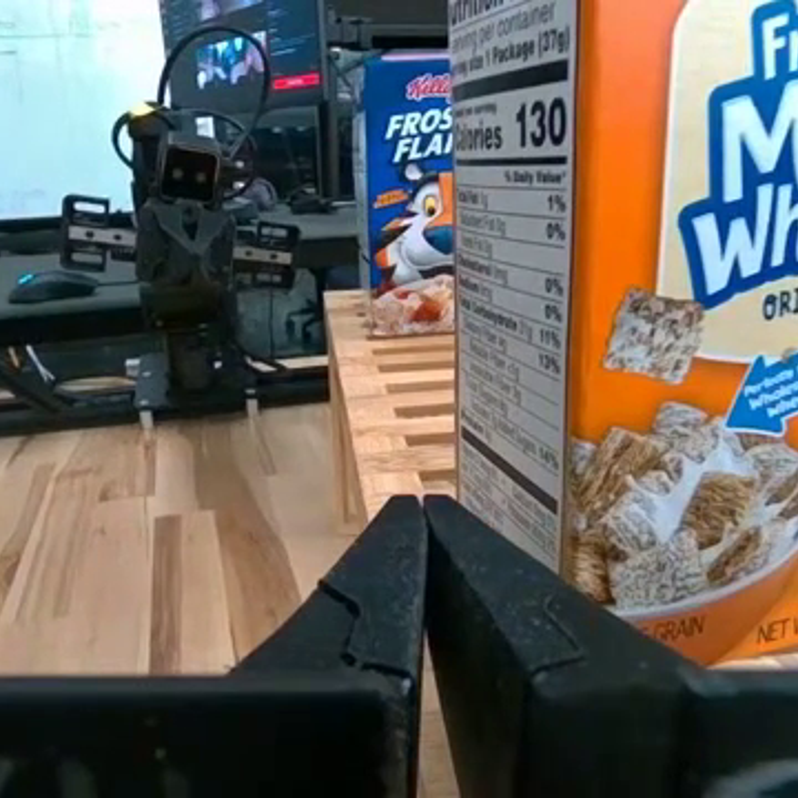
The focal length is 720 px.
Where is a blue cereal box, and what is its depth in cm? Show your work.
Location: (402, 109)
Endpoints: (401, 56), (408, 333)
Apparent size = √((408 − 401)² + (333 − 56)²) = 277 px
Real size ≈ 12.0 cm
Distance = focal length × real size ÷ apparent size = 720 × 12.0 ÷ 277 = 31.2 cm
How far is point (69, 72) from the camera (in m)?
2.80
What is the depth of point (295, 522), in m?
0.53
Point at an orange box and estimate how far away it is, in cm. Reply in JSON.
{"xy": [741, 162], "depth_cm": 9.0}
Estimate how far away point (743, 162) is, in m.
0.09
